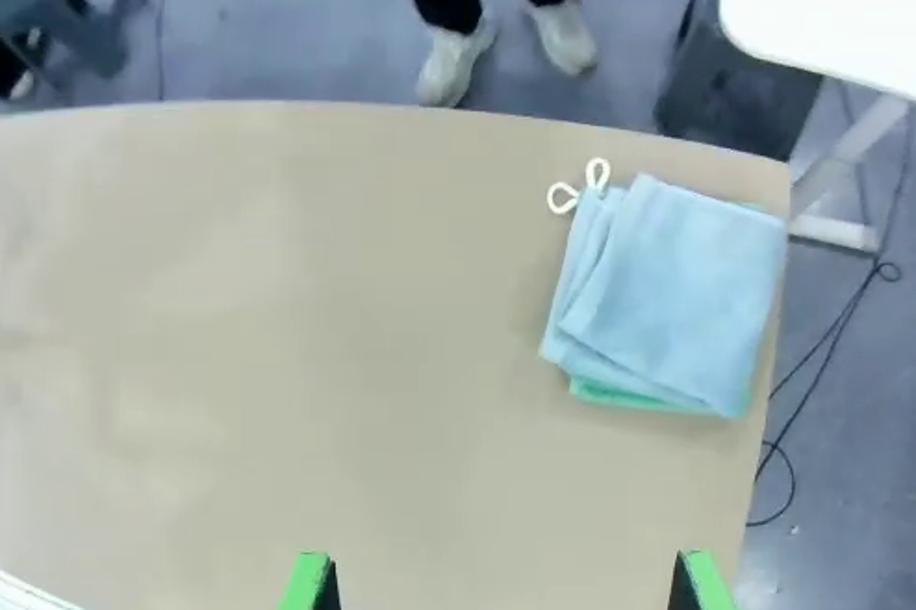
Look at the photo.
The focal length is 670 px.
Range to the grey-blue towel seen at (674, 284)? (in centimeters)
Measured from the camera, the grey-blue towel seen at (674, 284) is 55.9 cm away.
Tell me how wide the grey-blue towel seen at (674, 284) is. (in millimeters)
The grey-blue towel seen at (674, 284) has a width of 189 mm.
